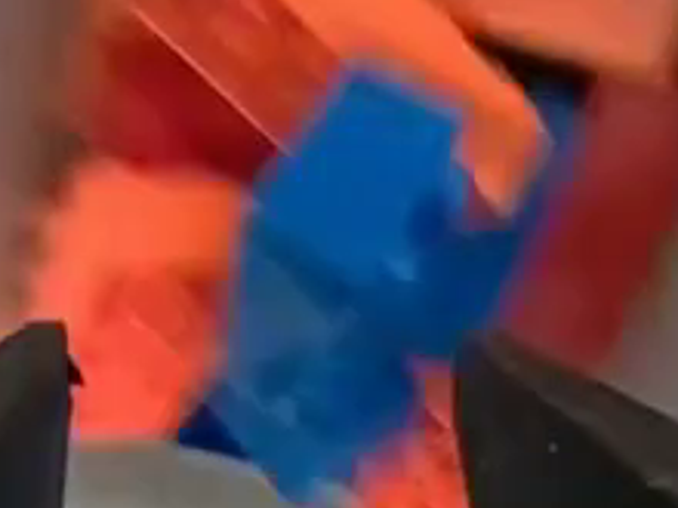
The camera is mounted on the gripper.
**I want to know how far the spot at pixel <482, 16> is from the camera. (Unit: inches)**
About 6.6 inches.

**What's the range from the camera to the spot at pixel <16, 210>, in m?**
Roughly 0.188 meters.

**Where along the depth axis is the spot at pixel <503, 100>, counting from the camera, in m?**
The spot at pixel <503, 100> sits about 0.167 meters away.

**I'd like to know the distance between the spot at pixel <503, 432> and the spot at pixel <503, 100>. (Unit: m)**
Straight line: 0.078 meters.

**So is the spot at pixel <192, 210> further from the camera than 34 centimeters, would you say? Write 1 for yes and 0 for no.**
0

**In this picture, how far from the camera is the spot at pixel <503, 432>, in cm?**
10.3 centimeters or so.

